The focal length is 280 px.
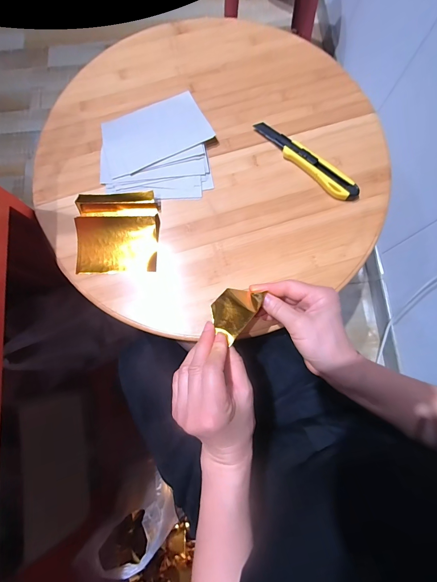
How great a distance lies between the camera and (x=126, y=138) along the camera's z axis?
1.513ft

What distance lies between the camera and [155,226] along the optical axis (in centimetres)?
43.8

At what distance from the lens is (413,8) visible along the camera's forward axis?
2.392 ft

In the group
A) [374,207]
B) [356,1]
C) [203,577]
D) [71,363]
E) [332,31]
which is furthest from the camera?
[332,31]

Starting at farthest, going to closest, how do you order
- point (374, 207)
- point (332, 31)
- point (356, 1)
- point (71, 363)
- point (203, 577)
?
point (332, 31), point (356, 1), point (71, 363), point (374, 207), point (203, 577)

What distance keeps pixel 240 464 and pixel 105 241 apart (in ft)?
1.155

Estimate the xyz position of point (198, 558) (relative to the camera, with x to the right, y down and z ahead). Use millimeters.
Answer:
(-21, 276, 290)

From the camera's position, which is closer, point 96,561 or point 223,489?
point 223,489

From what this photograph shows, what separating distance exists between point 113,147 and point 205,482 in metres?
0.488

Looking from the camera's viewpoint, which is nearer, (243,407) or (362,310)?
(243,407)

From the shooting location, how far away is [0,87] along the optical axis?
111.7 cm

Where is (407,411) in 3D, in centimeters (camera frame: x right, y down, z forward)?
(19.7, 12.6, 29.3)

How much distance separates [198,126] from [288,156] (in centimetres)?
15.5

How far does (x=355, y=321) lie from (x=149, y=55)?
0.873 meters

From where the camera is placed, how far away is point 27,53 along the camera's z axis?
3.815ft

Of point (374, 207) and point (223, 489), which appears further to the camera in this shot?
point (374, 207)

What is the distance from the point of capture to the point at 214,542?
0.938 feet

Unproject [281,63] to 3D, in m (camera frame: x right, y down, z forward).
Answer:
(0.110, -0.395, 0.495)

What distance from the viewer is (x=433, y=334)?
680 millimetres

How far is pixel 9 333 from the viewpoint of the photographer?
0.552m

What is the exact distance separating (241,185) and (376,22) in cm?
87.1

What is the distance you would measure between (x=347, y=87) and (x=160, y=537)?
876 mm

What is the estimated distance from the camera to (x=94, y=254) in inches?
17.01
